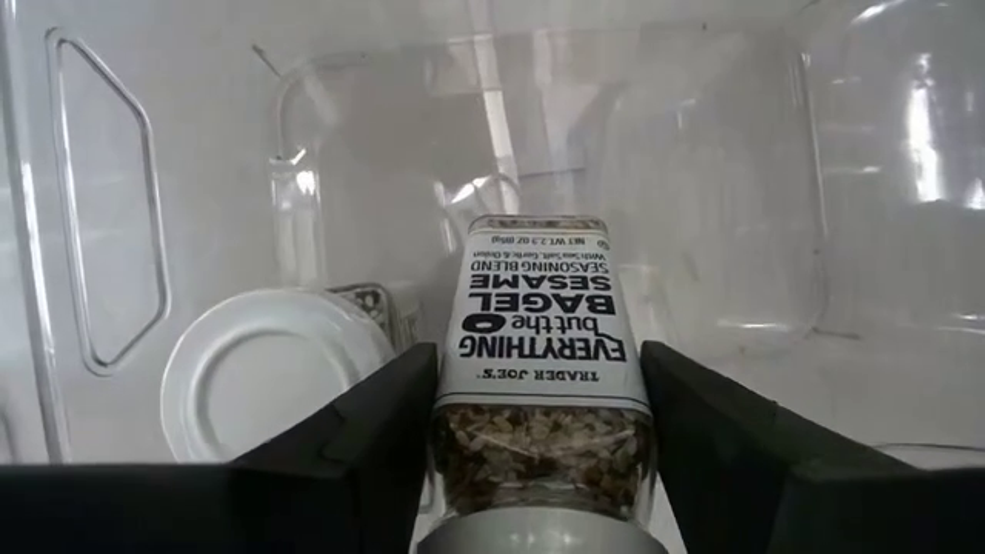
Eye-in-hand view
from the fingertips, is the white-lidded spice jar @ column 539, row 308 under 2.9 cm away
yes

